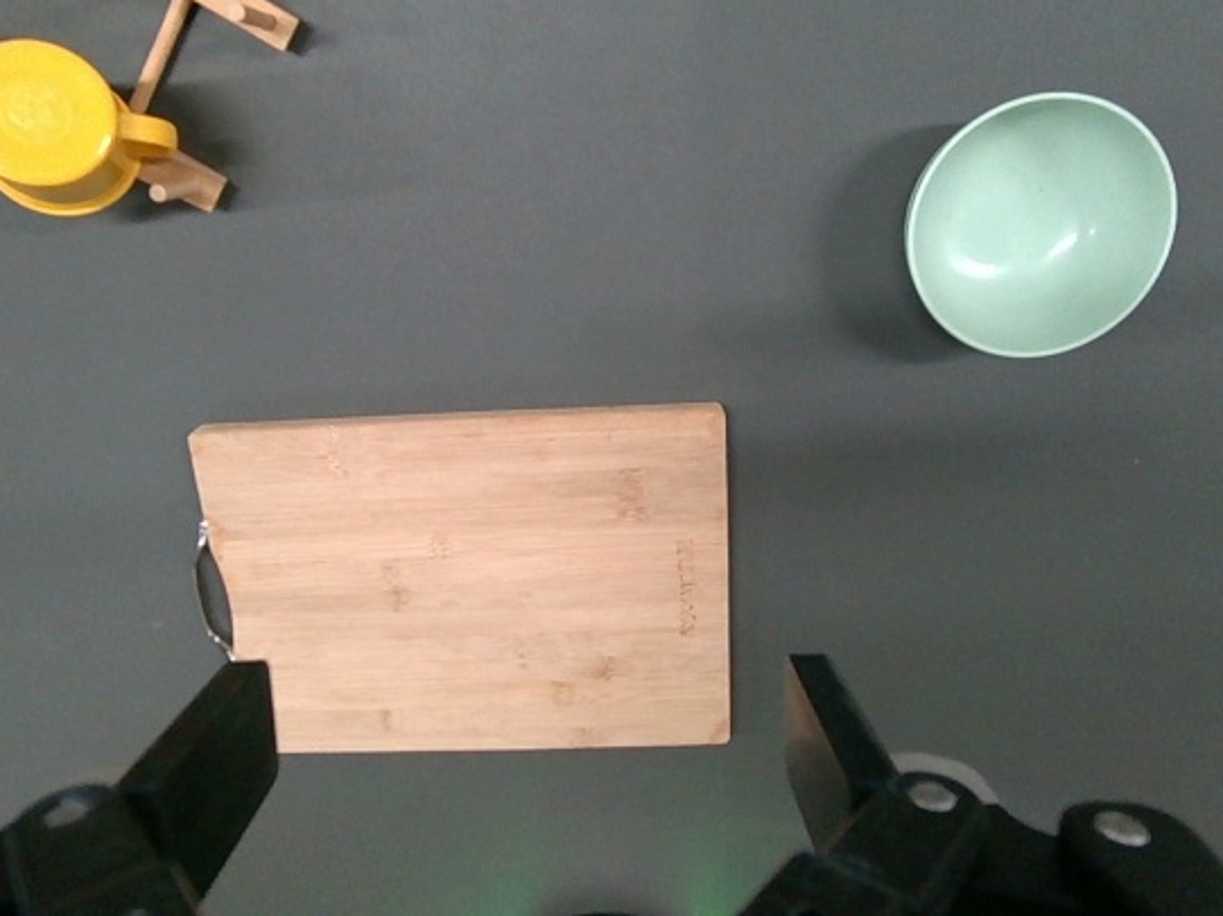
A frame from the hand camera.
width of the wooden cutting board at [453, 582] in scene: 32.4 cm.
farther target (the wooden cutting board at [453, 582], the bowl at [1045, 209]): The wooden cutting board.
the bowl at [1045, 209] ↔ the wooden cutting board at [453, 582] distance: 41.6 cm.
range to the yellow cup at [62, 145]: 40.6 cm.
